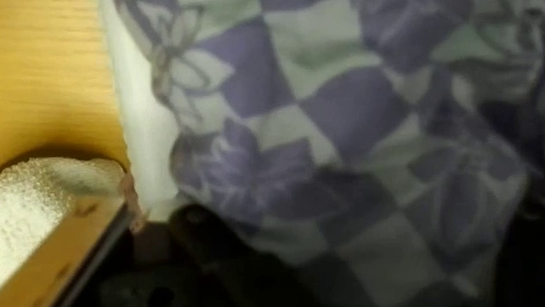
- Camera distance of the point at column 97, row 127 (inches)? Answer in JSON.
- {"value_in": 13.9}
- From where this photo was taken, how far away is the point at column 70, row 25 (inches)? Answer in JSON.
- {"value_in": 12.6}
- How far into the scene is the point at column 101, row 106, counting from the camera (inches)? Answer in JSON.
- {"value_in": 13.6}
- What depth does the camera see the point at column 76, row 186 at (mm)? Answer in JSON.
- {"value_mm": 342}
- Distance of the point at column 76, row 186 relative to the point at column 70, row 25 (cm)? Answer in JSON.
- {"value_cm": 8.9}
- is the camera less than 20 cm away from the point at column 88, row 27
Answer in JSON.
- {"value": false}
